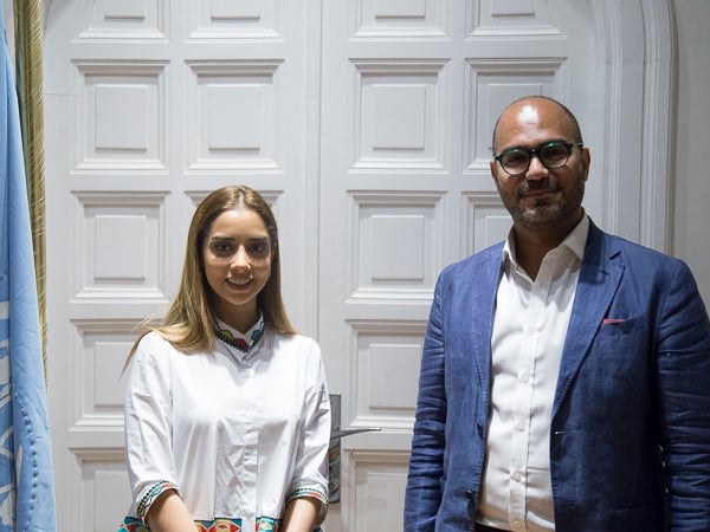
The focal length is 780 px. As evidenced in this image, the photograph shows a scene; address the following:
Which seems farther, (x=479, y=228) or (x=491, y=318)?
(x=479, y=228)

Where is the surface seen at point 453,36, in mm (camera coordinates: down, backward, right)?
(-713, -2420, 306)

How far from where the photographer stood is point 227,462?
177cm

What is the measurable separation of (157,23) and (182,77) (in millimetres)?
192

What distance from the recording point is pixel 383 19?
8.00 feet

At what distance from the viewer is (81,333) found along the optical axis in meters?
2.48

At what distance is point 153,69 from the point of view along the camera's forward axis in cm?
244

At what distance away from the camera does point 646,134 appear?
7.59 ft

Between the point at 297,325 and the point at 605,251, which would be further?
the point at 297,325

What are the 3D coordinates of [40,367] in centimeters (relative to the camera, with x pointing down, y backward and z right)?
(22, -170, -69)

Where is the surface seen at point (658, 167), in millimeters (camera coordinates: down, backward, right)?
(-290, -2305, 891)

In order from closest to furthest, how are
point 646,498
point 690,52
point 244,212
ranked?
point 646,498 < point 244,212 < point 690,52

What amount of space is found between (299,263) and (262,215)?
0.56m

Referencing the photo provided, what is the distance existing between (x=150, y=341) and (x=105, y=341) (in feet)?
2.35

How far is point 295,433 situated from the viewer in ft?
5.97

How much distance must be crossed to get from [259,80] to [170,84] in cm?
28

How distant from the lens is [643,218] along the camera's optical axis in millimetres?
2326

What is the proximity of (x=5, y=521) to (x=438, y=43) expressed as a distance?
177cm

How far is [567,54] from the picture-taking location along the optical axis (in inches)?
94.5

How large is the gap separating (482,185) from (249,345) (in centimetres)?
96

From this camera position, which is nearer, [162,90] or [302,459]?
[302,459]

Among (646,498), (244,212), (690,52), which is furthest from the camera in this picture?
(690,52)

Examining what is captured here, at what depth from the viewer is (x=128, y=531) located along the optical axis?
178 centimetres
